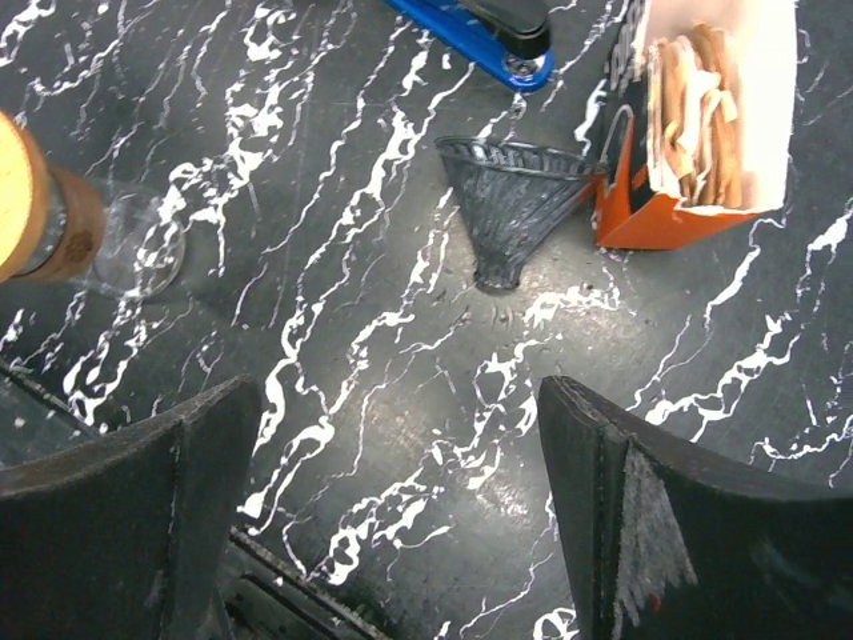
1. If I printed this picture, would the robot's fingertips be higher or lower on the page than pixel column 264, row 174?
lower
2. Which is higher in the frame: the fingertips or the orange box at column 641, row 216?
the orange box at column 641, row 216
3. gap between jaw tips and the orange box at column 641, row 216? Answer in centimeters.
approximately 17.8 cm
